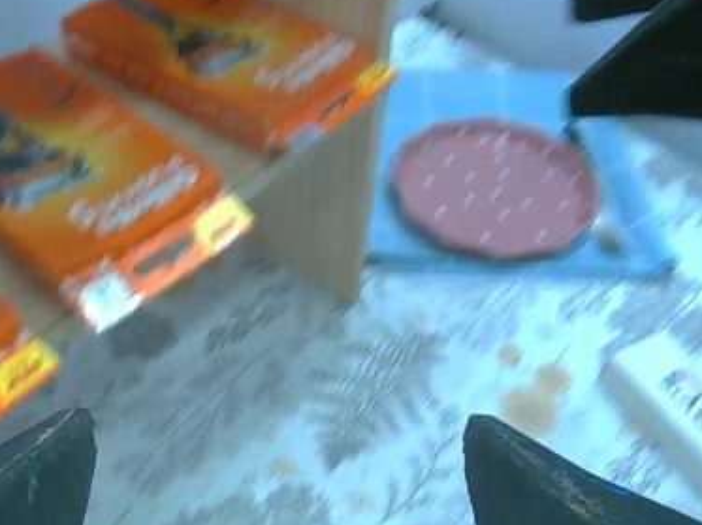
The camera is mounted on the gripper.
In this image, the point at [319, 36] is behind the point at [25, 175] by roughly 10.4cm.
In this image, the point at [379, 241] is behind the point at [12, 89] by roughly 26.6cm.
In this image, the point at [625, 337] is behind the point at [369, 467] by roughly 10.8cm.
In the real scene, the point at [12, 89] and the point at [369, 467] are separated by 34.2cm, point to point.
